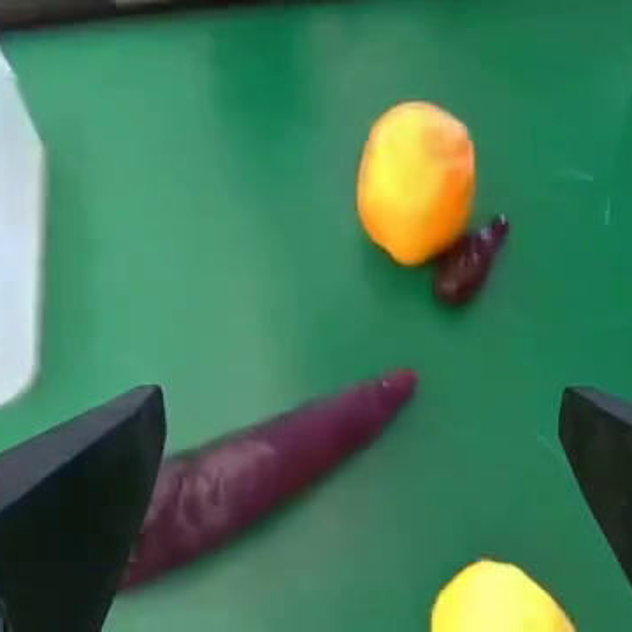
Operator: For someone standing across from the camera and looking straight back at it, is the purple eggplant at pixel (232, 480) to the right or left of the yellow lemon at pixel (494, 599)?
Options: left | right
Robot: right
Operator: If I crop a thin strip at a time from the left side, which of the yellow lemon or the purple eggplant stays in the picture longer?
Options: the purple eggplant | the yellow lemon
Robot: the yellow lemon
